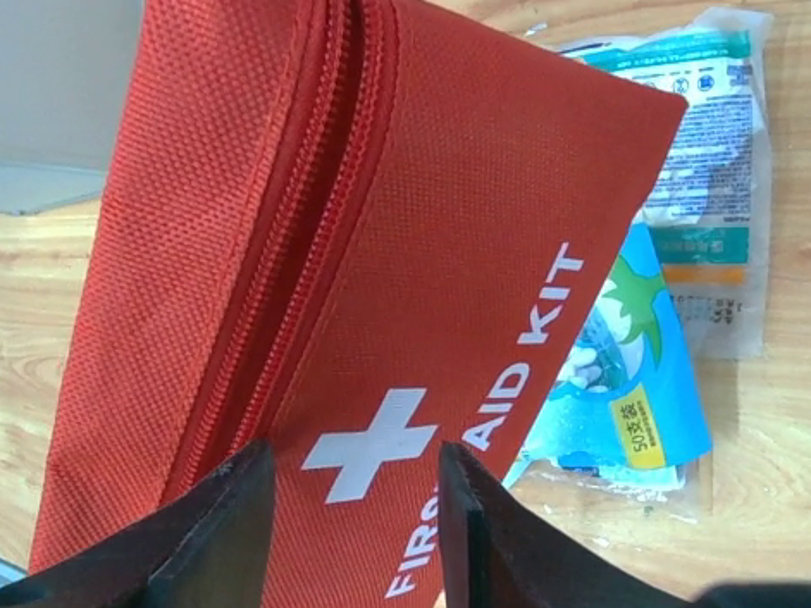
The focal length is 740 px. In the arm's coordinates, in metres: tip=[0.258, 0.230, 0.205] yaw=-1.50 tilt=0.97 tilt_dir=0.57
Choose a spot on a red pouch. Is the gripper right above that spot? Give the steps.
Red pouch: pixel (383, 178)
Where the gripper would land: (423, 443)
Gap right in the picture ≈ 0.013 m (measured in the arm's xy plane; from this camera angle, the point appears left of the landing spot)
Gap up in the picture ≈ 0.053 m
Picture right, in the arm's axes = (cos(yaw), sin(yaw)) = (cos(-1.50), sin(-1.50)) = (0.071, -0.997)
Picture up, in the arm's axes = (-sin(yaw), cos(yaw)) = (0.997, 0.071)
Move = gap right * picture right + gap up * picture up = 0.013 * (0.071, -0.997) + 0.053 * (0.997, 0.071) = (0.054, -0.009) m
Target = tip + move = (0.258, 0.230) + (0.054, -0.009) = (0.312, 0.221) m
Distance to move = sqrt(0.054^2 + (-0.009)^2) = 0.055 m
Lined up (within 0.02 m)? 0.055 >= 0.02, so no
